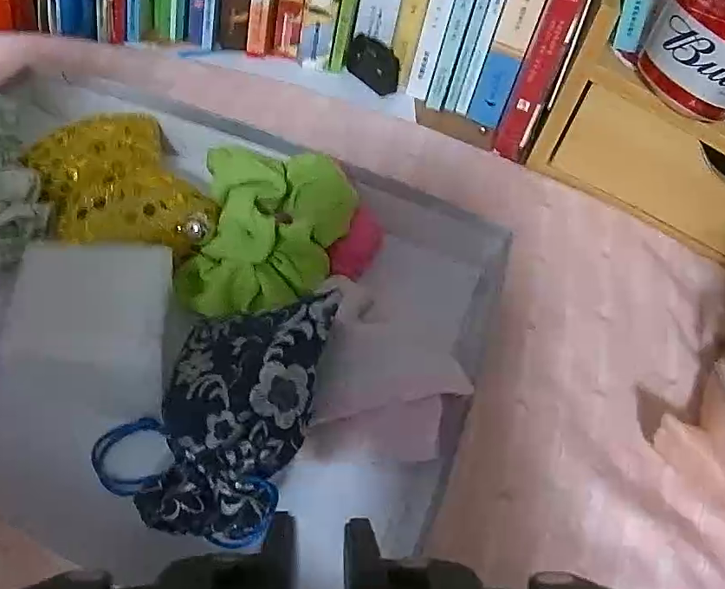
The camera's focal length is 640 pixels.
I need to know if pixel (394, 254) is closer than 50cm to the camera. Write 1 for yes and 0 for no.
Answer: 1
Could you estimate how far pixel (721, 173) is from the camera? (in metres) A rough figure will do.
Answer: 0.36m.
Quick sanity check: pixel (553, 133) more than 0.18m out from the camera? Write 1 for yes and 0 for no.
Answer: 1
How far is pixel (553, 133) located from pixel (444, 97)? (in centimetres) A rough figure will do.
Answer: 9cm.
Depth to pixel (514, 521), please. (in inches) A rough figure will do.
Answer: 10in.
